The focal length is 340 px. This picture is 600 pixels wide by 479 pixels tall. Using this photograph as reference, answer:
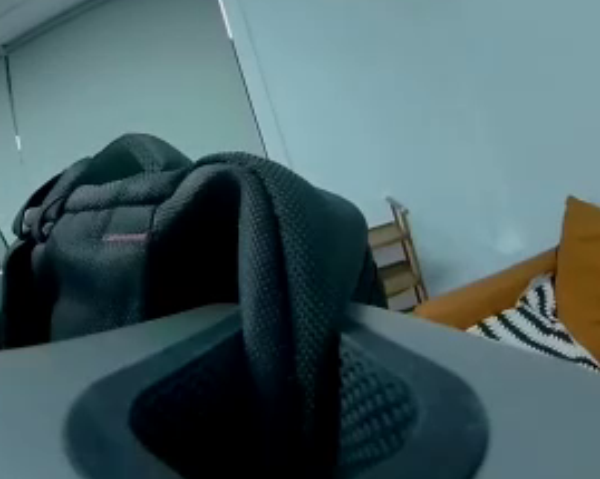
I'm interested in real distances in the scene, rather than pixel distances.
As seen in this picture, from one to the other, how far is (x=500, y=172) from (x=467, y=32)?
670 mm

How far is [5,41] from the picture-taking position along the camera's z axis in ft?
5.46

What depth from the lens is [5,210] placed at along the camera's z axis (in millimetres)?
2002

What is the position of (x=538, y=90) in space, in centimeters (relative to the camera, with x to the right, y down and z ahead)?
(85.3, -47.0, 96.6)

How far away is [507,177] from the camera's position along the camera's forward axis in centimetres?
139.7

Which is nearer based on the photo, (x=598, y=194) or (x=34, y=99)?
(x=598, y=194)

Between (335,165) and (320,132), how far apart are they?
0.614ft

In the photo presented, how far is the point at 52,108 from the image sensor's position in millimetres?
1809

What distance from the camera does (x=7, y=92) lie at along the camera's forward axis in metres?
1.79

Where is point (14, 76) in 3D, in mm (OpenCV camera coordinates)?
(-2061, -1010, 1767)

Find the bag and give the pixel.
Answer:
[123, 232]

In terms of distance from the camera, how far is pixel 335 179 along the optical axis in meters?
1.68

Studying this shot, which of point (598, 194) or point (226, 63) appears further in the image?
point (226, 63)

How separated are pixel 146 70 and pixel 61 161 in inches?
33.15

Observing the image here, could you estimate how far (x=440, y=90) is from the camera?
4.985 feet

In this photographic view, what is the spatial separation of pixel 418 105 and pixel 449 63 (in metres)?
0.28

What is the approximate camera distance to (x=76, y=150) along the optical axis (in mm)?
1865

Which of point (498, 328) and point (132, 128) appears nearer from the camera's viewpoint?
point (498, 328)
